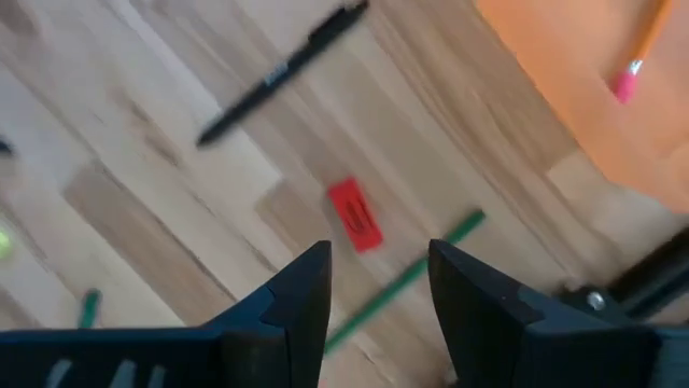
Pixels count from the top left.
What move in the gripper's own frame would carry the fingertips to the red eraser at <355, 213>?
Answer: left by 0.8cm, down by 4.0cm and forward by 12.3cm
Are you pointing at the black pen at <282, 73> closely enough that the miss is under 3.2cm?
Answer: no
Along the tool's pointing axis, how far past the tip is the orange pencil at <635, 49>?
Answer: 14.0cm
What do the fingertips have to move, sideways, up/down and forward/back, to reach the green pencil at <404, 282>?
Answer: right by 2.7cm, down by 8.9cm and forward by 11.4cm
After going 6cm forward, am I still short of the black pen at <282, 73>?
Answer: yes
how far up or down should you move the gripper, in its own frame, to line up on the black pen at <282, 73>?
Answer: up by 5.0cm
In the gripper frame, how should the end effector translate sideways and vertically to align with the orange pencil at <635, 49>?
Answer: right by 16.8cm and up by 6.5cm
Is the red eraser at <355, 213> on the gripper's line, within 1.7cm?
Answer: no
